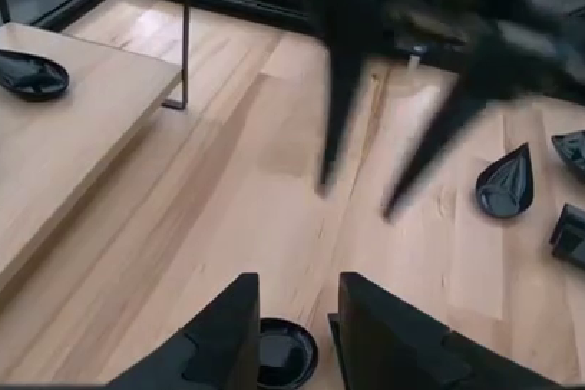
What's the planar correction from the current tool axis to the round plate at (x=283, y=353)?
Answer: 0.4 centimetres to the right / 12.8 centimetres down.
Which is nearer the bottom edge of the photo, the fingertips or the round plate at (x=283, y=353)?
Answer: The round plate at (x=283, y=353).
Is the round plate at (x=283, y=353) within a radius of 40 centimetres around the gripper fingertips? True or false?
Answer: True.
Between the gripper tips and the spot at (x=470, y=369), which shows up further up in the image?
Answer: The gripper tips.
